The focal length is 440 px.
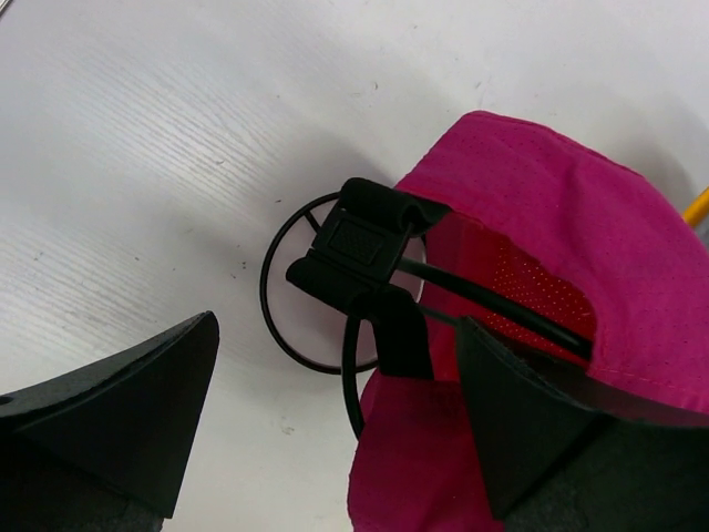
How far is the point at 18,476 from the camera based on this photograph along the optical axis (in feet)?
0.20

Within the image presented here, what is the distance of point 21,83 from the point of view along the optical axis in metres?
0.24

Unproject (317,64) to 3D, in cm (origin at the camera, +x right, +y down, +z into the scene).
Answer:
(-2.4, -14.3, 30.1)

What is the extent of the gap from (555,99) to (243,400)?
362 millimetres

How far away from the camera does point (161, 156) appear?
276 millimetres

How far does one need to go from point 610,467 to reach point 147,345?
0.10 metres

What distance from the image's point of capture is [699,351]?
11.0 centimetres

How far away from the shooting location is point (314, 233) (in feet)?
1.05

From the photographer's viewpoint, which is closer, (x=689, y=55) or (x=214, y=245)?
(x=214, y=245)

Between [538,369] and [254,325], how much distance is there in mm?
249

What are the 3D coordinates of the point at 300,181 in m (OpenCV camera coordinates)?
(-0.037, -0.064, 0.311)

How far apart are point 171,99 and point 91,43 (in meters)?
0.05

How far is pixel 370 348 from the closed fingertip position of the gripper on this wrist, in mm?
210

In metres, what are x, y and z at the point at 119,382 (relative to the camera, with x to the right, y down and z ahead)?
(-0.047, 0.022, 0.087)

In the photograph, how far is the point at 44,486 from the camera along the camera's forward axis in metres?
0.07

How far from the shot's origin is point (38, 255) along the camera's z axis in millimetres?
260

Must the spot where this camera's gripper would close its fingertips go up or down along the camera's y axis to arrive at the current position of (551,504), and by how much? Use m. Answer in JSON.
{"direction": "down", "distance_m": 0.025}

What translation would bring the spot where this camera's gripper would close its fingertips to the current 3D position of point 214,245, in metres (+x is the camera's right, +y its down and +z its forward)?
(-0.089, -0.034, 0.147)

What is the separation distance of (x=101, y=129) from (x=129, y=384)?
0.751 ft

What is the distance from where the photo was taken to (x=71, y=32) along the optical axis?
0.25 m

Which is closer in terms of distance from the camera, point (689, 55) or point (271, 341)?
point (271, 341)

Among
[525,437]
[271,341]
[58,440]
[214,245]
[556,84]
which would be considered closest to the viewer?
[58,440]

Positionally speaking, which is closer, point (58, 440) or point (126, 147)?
point (58, 440)

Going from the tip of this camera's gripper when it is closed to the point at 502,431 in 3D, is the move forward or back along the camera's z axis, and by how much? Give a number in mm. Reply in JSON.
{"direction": "back", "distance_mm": 46}

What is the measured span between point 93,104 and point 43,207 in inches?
2.69

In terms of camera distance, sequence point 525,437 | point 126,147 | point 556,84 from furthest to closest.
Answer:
point 556,84 > point 126,147 > point 525,437

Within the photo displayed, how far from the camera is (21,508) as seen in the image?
65 millimetres
